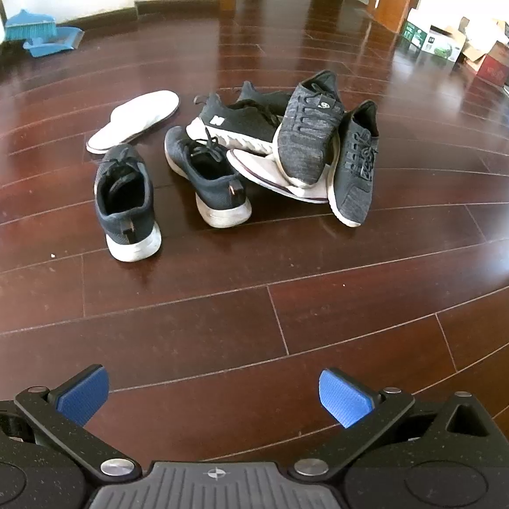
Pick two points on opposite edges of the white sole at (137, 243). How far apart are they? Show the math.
True size ≈ 8.6 cm
Edge pixels: (110, 251), (161, 237)
Size in the image = √((161 - 110)² + (251 - 237)²) = 53 px
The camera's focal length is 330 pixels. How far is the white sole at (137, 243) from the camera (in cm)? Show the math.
Depth = focal length · true size / size in the image = 330 · 8.6 / 53 = 53.5 cm
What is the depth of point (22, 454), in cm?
6.1
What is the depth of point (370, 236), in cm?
57.4
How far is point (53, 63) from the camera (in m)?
0.894
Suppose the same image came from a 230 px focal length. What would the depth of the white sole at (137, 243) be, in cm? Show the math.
Depth = focal length · true size / size in the image = 230 · 8.6 / 53 = 37.3 cm
